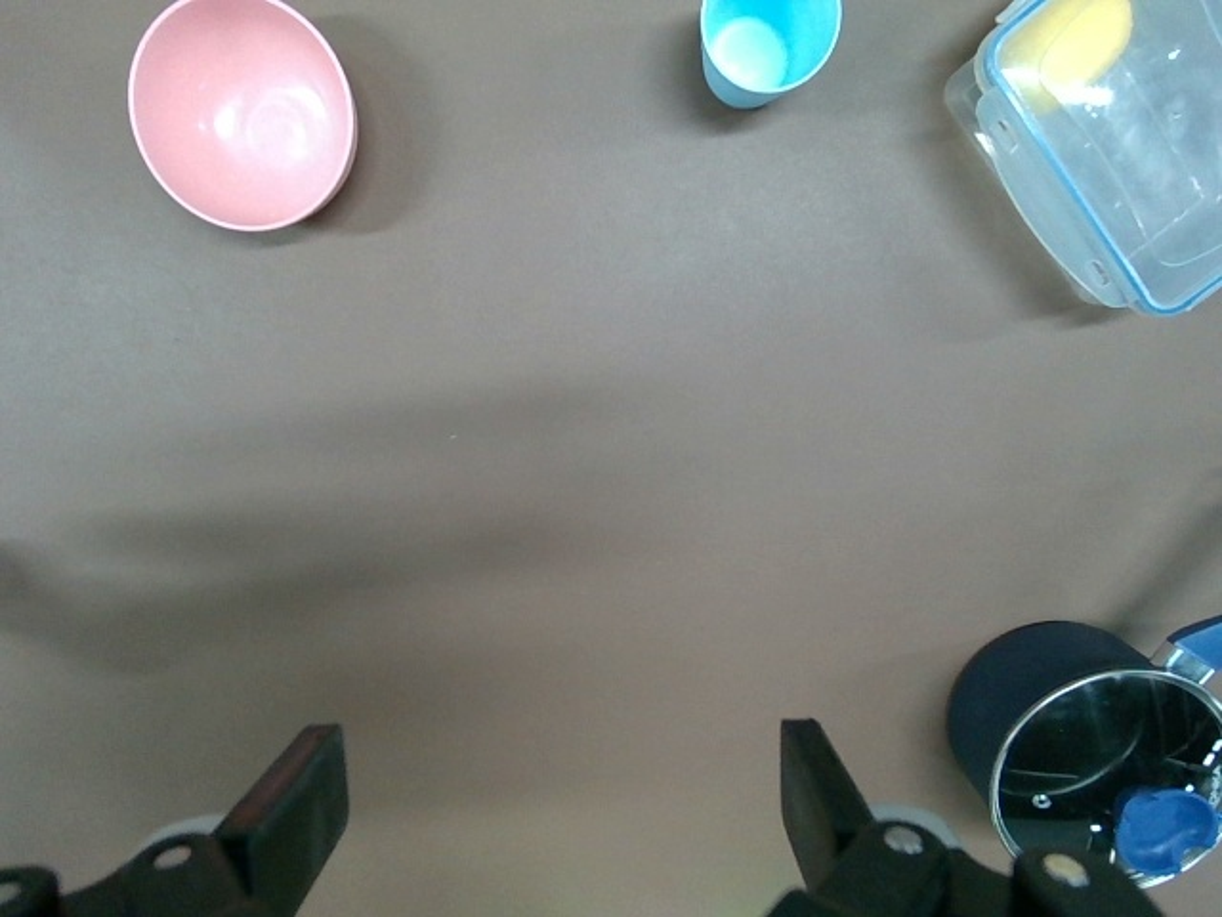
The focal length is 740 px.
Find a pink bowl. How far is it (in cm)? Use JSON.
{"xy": [239, 96], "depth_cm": 47.9}
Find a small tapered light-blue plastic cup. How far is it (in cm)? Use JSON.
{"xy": [766, 46], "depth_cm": 47.6}
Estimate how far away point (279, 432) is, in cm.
54.3
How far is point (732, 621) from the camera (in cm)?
57.0
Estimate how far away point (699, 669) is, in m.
0.579
